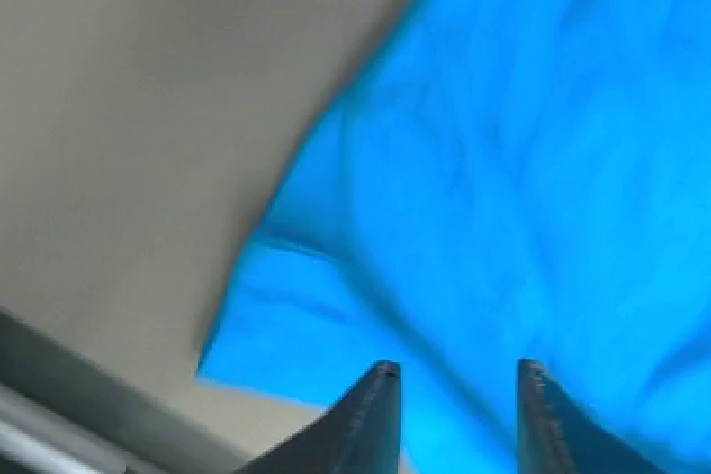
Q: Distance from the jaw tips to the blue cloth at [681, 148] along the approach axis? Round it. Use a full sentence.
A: The approach depth from the fingertips to the blue cloth at [681, 148] is about 5 inches.
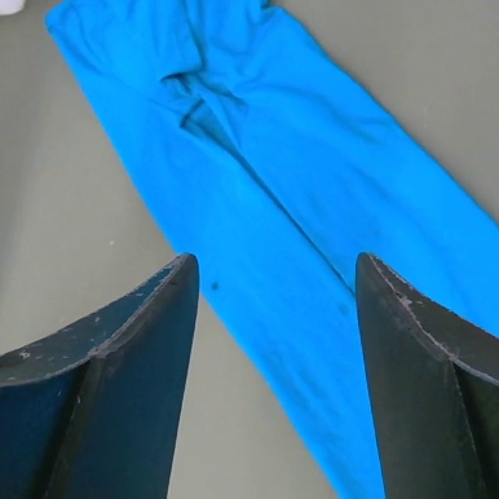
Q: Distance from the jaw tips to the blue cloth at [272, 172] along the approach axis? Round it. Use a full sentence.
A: The approach depth from the fingertips to the blue cloth at [272, 172] is about 9 inches.
